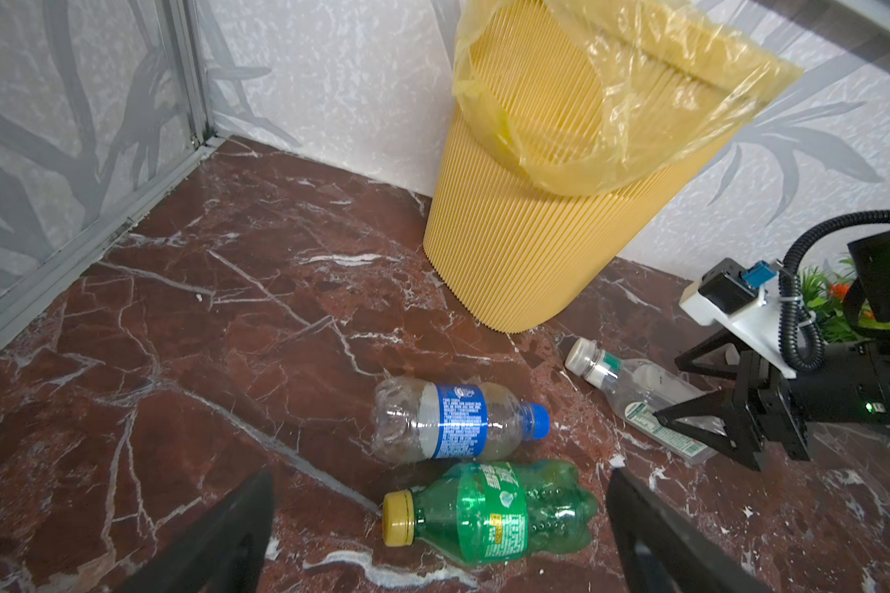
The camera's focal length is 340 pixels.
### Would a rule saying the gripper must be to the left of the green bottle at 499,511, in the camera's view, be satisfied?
yes

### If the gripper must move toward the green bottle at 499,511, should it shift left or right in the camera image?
right

